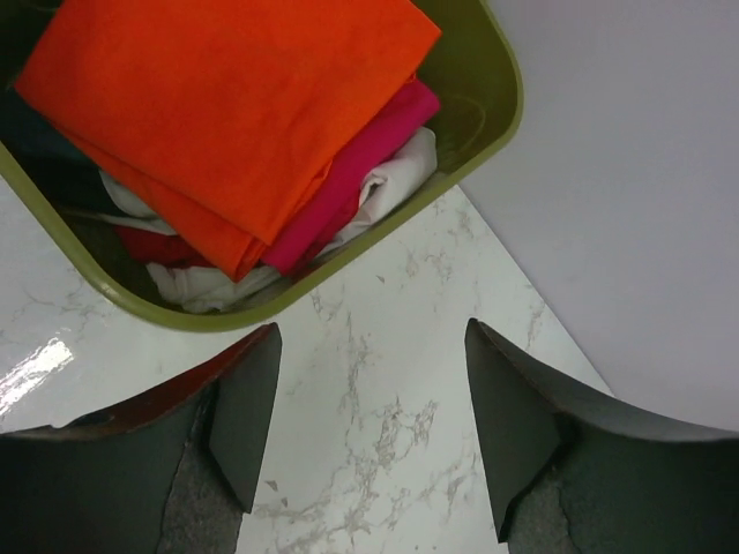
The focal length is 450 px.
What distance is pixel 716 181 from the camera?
38.4 cm

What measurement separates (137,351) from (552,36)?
0.443 meters

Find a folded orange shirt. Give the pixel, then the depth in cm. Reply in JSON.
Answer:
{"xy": [231, 104], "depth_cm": 27.9}

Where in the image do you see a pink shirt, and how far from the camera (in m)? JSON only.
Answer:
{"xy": [364, 166], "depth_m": 0.297}

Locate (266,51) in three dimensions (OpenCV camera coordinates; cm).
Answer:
(-7.1, -14.7, 29.1)

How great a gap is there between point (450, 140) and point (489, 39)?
97 mm

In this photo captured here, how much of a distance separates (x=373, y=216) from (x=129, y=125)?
0.527 ft

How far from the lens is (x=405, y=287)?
0.508 meters

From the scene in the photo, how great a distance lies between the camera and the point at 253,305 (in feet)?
0.885

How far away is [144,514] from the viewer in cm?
6.4

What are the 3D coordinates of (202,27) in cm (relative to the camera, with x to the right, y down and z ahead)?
(-11.1, -16.2, 28.7)

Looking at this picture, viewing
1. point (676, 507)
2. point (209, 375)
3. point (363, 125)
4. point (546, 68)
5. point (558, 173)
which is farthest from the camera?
point (558, 173)

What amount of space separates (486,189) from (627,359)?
0.295m

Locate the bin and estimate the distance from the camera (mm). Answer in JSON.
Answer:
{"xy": [499, 110], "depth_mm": 405}

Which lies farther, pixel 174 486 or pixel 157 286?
pixel 157 286

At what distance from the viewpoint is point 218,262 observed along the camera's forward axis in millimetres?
278

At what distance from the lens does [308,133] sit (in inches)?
11.01

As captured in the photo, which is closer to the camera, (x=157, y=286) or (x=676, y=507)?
(x=676, y=507)

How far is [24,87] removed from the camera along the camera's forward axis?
273mm

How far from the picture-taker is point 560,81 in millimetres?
411
